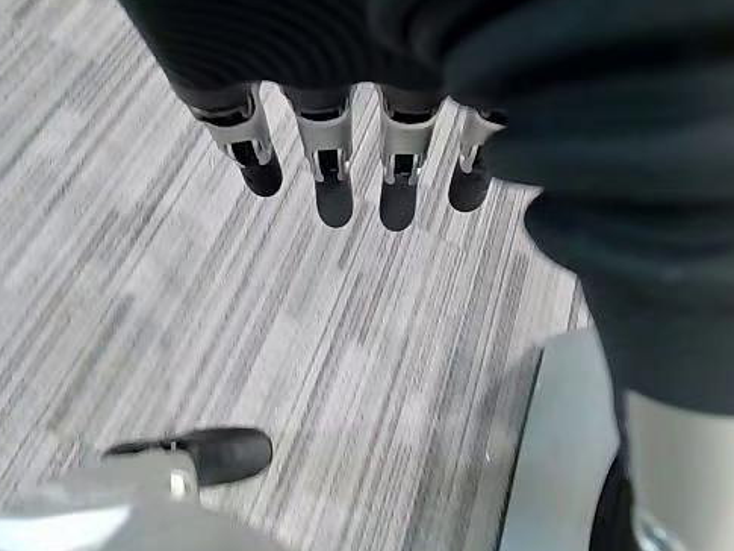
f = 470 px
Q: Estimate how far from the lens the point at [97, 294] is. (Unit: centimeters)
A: 53.9 centimeters
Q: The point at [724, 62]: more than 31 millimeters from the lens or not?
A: Yes
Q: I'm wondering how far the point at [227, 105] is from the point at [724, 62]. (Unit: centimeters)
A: 8.9 centimeters
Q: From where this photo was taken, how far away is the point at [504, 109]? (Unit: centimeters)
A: 6.0 centimeters
